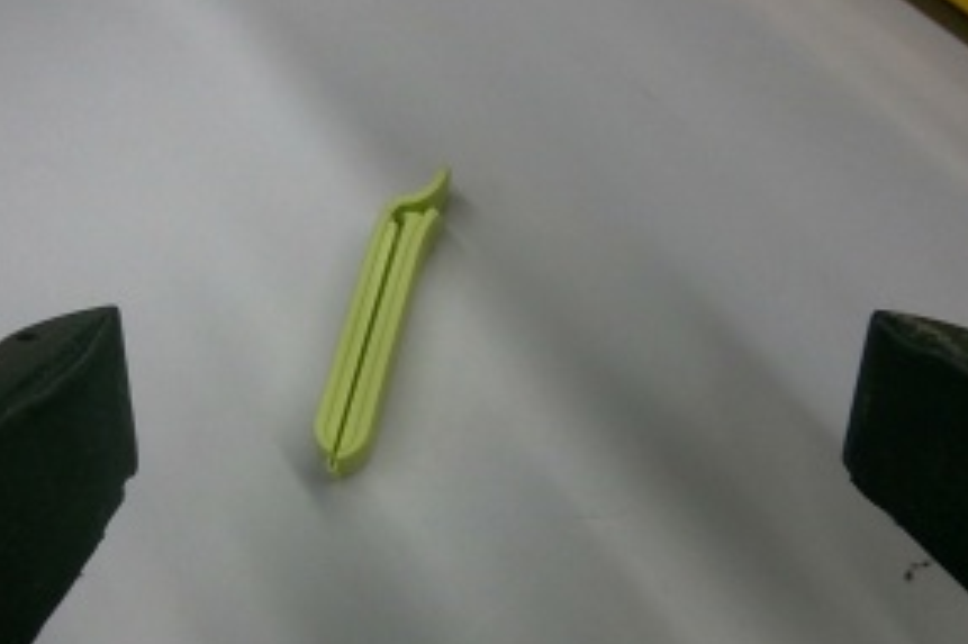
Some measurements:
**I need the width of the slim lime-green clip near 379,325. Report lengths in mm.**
11 millimeters.

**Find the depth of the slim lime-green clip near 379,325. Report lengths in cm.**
14.0 centimeters.

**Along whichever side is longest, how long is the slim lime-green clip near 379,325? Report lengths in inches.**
2.3 inches.

